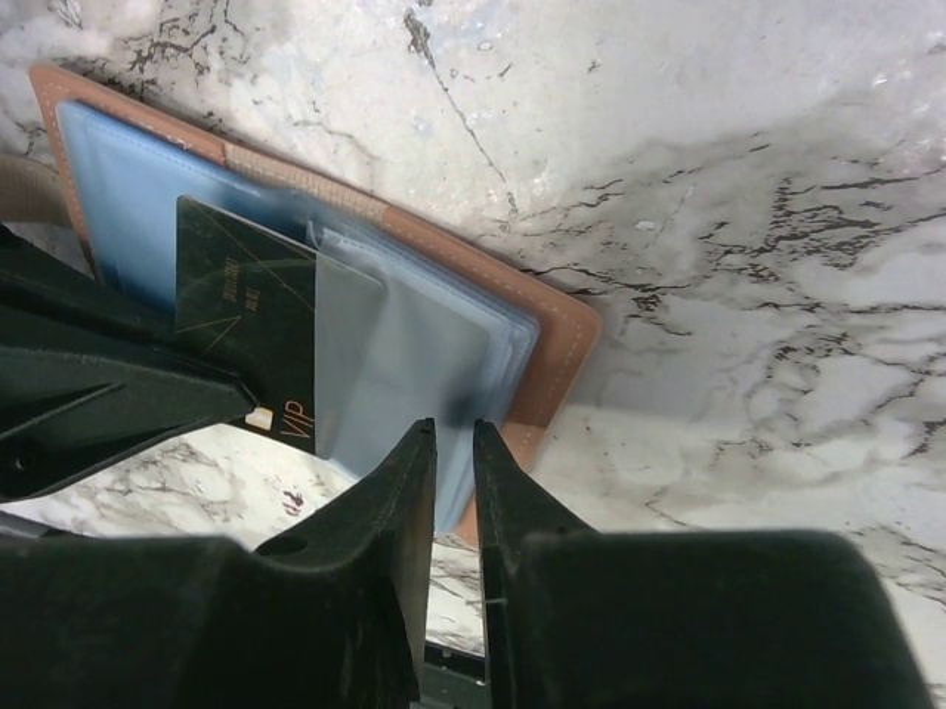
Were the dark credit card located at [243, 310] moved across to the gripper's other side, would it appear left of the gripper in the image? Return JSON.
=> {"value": "no"}
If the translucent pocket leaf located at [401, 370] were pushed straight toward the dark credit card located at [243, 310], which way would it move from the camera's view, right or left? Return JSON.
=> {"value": "left"}
